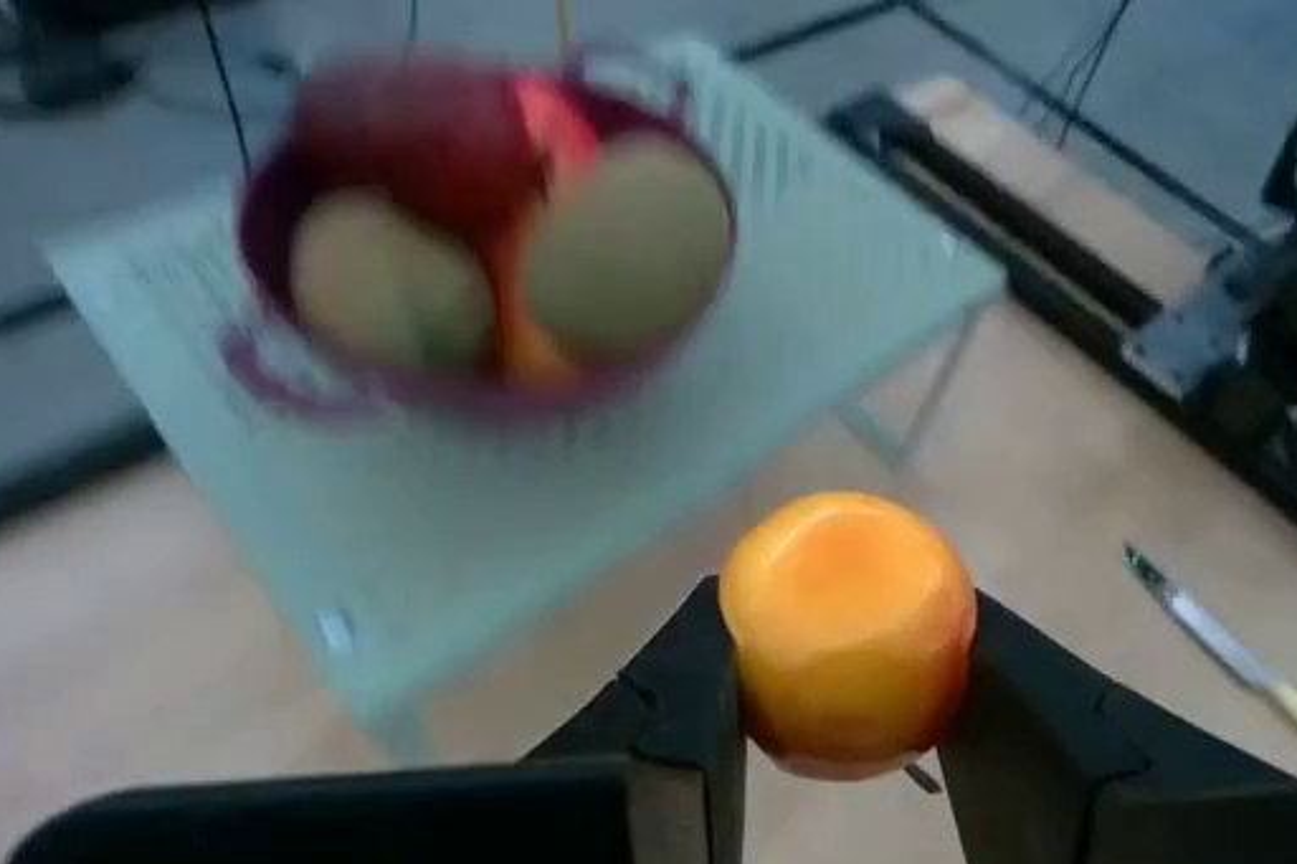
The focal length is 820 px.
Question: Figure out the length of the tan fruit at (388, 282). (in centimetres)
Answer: Taking its longest dimension, the tan fruit at (388, 282) measures about 6.0 centimetres.

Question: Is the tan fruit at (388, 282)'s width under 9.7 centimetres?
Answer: yes

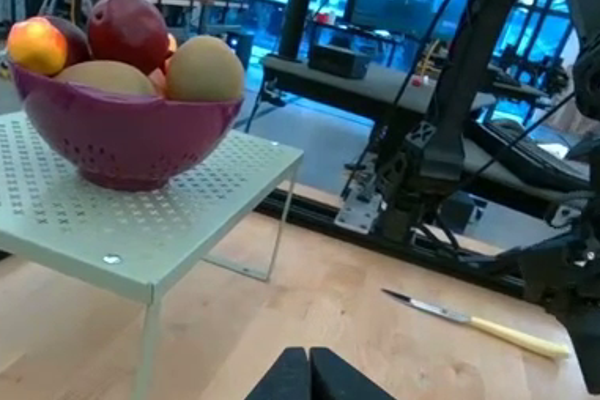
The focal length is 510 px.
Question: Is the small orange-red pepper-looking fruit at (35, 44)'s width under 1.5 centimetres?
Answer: no

